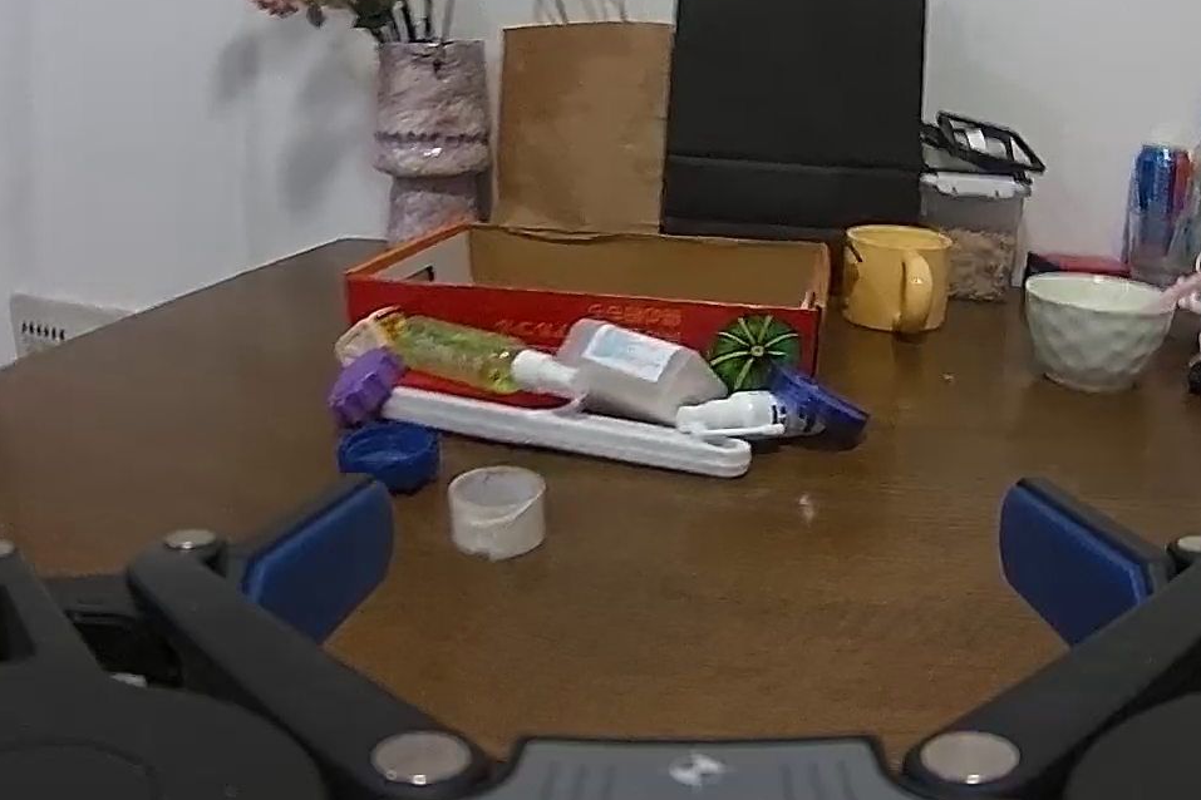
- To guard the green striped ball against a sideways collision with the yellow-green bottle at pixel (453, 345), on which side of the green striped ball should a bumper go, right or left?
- left
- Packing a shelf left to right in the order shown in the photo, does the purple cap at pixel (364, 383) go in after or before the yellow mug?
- before
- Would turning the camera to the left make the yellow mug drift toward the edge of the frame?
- yes
